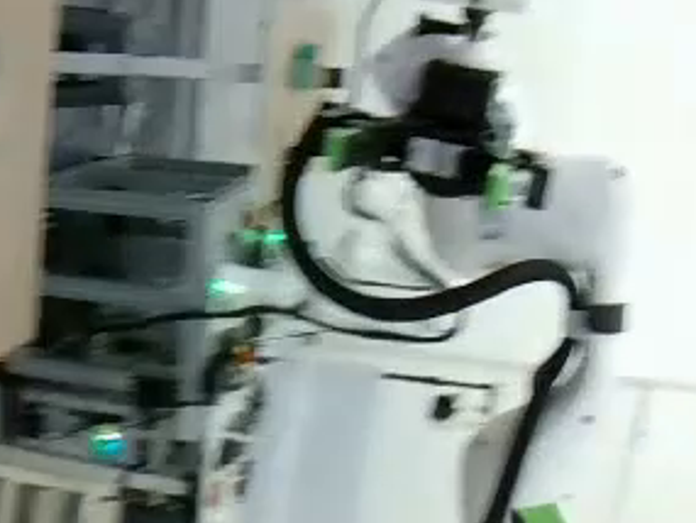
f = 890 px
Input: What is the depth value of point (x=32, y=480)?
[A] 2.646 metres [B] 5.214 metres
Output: [A] 2.646 metres
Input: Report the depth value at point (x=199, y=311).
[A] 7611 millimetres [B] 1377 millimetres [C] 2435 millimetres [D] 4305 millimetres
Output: [C] 2435 millimetres
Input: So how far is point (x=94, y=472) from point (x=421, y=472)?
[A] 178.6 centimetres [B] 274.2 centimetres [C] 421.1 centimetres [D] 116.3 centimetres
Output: [A] 178.6 centimetres
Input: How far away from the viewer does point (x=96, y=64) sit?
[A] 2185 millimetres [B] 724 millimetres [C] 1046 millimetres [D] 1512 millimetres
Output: [A] 2185 millimetres
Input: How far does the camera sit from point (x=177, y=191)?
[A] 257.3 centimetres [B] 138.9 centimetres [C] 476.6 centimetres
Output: [A] 257.3 centimetres
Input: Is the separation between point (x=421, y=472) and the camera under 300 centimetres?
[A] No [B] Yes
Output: [A] No
